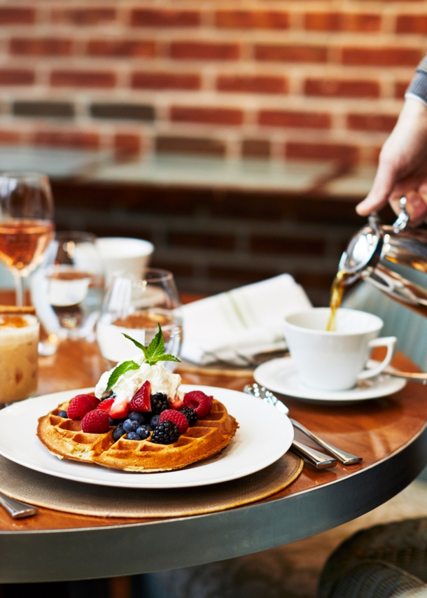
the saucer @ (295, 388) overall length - 153 millimeters
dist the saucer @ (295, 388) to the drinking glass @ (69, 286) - 320 millimeters
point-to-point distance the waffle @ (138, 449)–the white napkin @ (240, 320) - 469 millimeters
